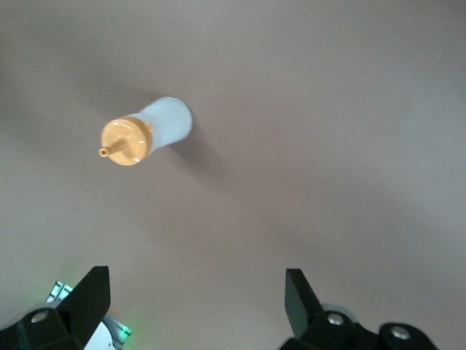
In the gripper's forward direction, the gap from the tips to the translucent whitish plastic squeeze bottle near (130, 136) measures 0.17 metres.
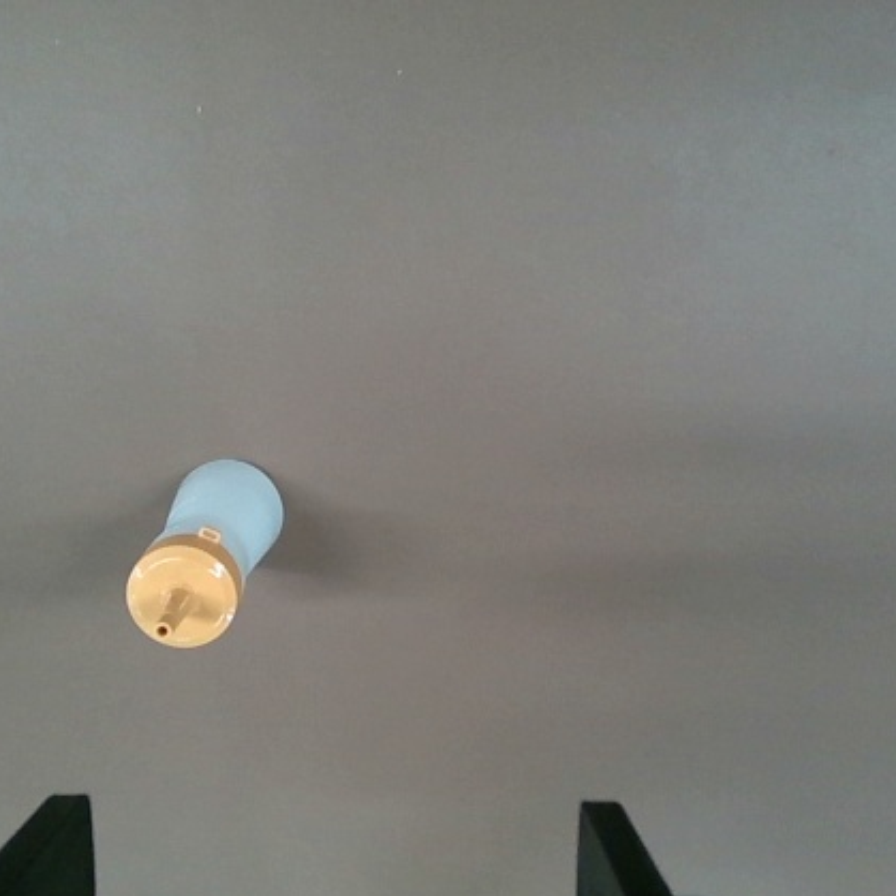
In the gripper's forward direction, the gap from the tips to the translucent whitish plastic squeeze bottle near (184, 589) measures 0.23 metres.
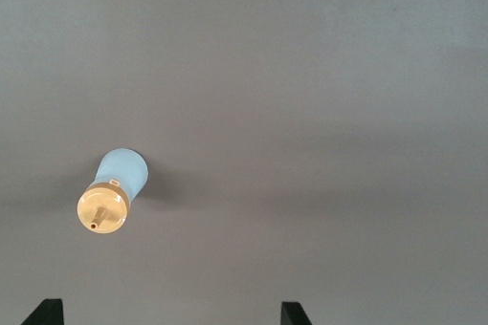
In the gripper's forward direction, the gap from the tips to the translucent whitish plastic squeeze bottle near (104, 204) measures 0.23 metres.
